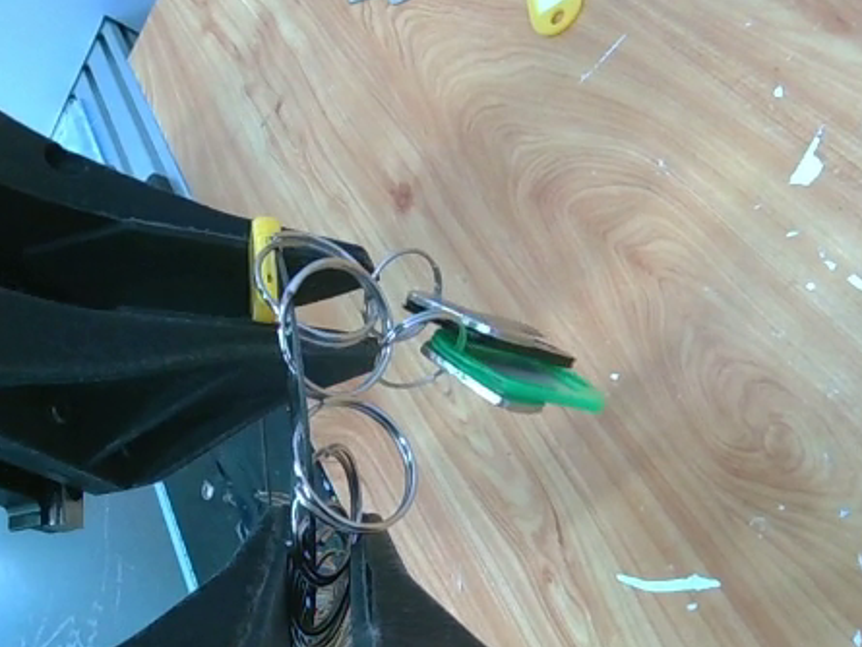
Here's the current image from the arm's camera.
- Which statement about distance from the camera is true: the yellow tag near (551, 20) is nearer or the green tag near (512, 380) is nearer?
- the green tag is nearer
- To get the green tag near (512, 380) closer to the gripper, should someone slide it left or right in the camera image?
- left
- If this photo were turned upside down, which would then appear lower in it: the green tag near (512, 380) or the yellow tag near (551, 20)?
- the yellow tag
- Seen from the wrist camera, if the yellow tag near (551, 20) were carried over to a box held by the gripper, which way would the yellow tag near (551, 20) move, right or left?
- left
